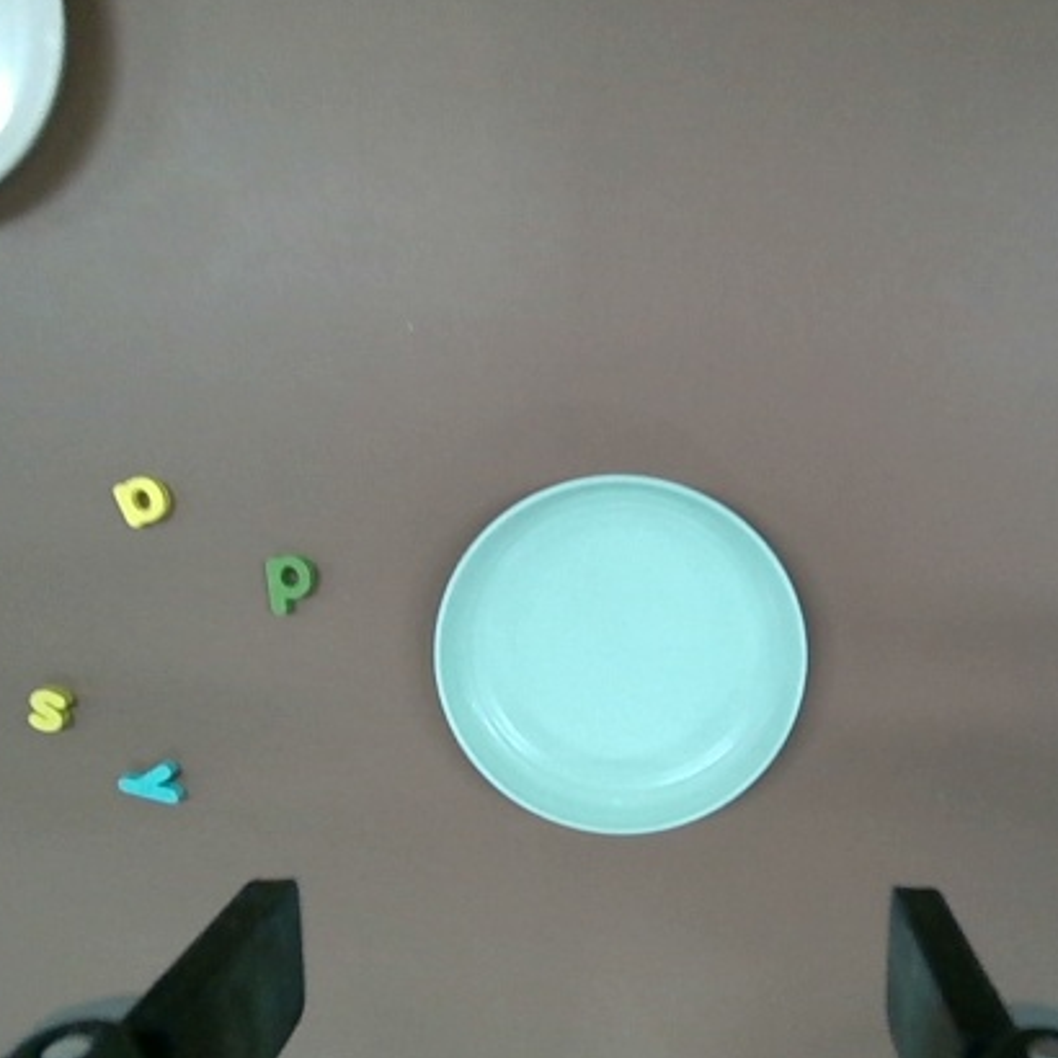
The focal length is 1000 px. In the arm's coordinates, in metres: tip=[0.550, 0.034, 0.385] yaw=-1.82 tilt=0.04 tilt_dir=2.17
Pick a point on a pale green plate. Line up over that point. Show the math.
Pale green plate: at (623, 654)
Spot straight below the gripper: (662, 552)
Error right in the picture ≈ -0.023 m
Error up in the picture ≈ -0.056 m
Picture right, in the arm's axes = (cos(yaw), sin(yaw)) = (cos(-1.82), sin(-1.82)) = (-0.247, -0.969)
Picture up, in the arm's axes = (-sin(yaw), cos(yaw)) = (0.969, -0.247)
Move = error right × picture right + error up × picture up = -0.023 × (-0.247, -0.969) + (-0.056) × (0.969, -0.247) = (-0.049, 0.036) m
New position = tip + move = (0.550, 0.034) + (-0.049, 0.036) = (0.501, 0.070) m
Distance to move = √((-0.049)² + 0.036²) = 0.061 m
Lined up before moving (within 0.02 m)? 0.061 ≥ 0.02, so no
